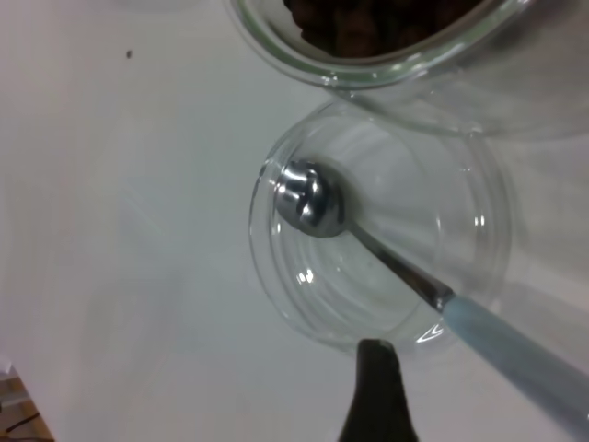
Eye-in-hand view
the point at (32,182) distance from viewpoint (cm): 35.8
the point at (311,210) distance from viewpoint (cm): 19.6
the point at (334,406) distance from viewpoint (cm): 20.9
the point at (53,313) distance from viewpoint (cm): 35.1
the point at (575,32) distance from viewpoint (cm): 14.7
